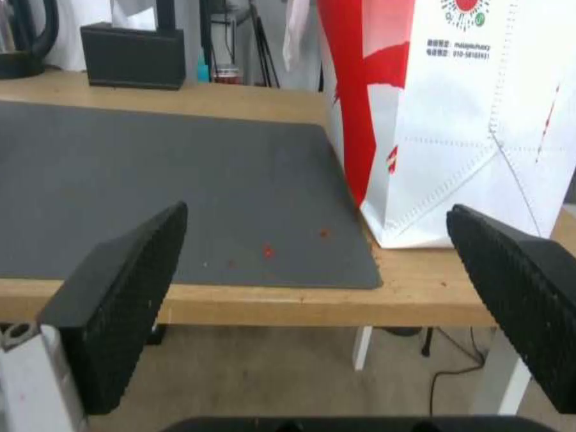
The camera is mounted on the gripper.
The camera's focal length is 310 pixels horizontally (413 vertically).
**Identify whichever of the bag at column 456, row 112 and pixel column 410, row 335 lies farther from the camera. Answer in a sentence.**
Ranking the bag at column 456, row 112 and pixel column 410, row 335 by depth, the farther comes out as pixel column 410, row 335.

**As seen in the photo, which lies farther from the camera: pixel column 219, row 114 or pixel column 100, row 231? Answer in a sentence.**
Of pixel column 219, row 114 and pixel column 100, row 231, the one farther from the camera is pixel column 219, row 114.

